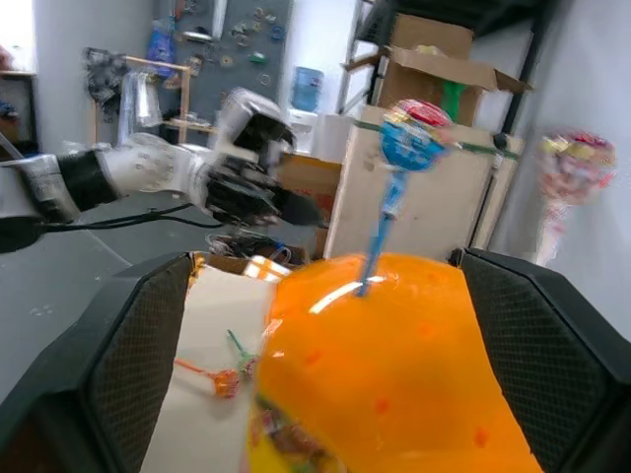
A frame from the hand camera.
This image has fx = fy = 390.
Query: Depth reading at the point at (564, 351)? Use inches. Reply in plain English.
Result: The camera is 2.5 inches from the point at (564, 351).
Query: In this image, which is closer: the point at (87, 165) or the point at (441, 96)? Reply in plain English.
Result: The closer one is the point at (87, 165).
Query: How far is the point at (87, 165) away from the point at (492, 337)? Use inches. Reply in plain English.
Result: 14.8 inches
